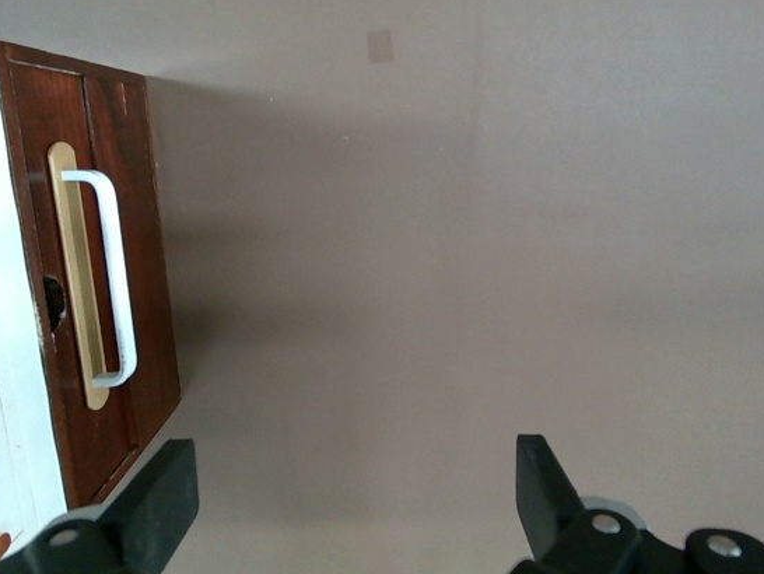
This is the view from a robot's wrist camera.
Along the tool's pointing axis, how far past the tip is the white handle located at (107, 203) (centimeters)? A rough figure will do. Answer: 25 centimeters
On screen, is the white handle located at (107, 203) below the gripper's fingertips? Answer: no
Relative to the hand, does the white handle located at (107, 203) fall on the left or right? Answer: left
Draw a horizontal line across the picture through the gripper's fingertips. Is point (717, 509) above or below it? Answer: below
